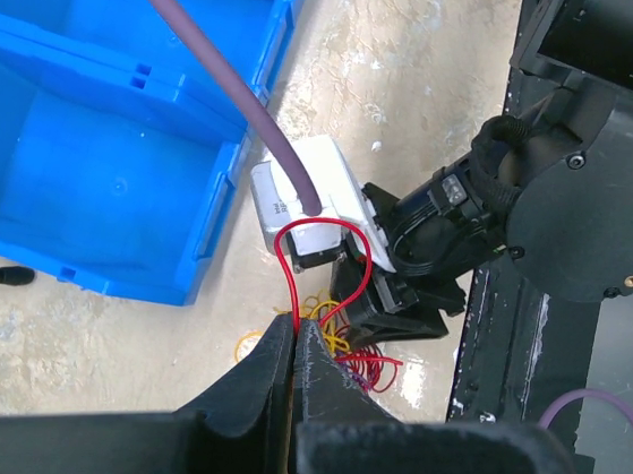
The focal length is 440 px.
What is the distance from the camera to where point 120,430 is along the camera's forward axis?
3.3cm

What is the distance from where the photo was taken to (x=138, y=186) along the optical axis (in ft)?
1.38

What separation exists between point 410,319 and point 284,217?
4.48 inches

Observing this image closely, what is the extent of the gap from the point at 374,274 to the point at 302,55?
273mm

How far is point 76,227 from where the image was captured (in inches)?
16.47

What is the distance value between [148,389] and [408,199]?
11.99 inches

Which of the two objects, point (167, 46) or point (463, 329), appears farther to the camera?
point (167, 46)

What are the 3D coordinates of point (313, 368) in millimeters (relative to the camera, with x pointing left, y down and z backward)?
(1, 29, -95)

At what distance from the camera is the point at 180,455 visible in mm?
35

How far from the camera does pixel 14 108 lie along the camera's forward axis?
410 millimetres

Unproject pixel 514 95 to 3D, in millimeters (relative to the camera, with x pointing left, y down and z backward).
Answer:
(-183, -130, -407)

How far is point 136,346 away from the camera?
407 millimetres

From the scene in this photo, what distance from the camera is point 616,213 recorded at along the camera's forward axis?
0.501 ft

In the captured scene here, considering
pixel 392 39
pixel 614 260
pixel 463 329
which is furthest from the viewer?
pixel 392 39

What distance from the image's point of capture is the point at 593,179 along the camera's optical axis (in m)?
0.15

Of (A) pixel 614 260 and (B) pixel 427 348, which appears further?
(B) pixel 427 348

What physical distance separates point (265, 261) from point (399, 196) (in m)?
0.14
